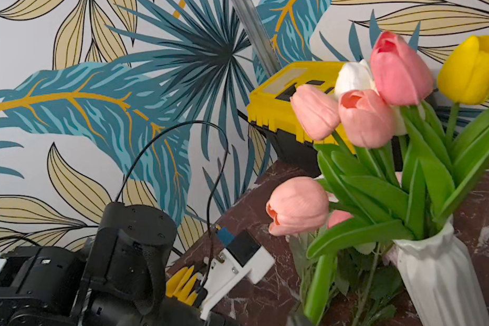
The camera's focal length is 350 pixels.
<question>In a horizontally flipped copy of this image, which side of the yellow tulip @ (477, 63) would the bloom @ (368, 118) be on, right or left?</question>
<answer>right</answer>
<question>If the frame were rotated by two half-turns, where would the pink tulip @ (403, 78) sit relative to the yellow tulip @ (477, 63), right or left?</question>
<answer>left</answer>
